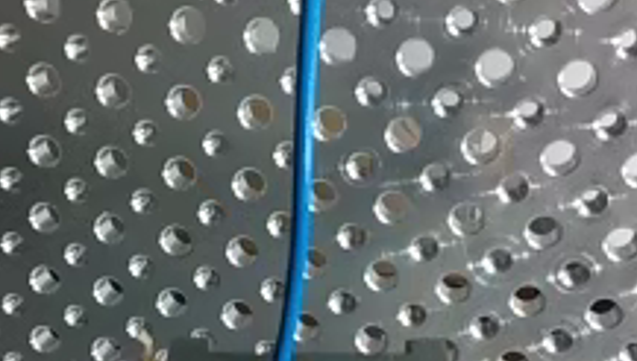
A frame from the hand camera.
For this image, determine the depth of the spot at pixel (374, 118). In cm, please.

23.6 centimeters

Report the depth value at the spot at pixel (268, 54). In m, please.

0.236 meters

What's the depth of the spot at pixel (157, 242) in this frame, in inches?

10.0 inches

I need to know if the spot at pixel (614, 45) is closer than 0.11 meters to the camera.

no

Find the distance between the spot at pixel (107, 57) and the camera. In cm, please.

24.3 centimeters

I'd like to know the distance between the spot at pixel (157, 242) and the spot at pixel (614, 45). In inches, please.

5.2 inches

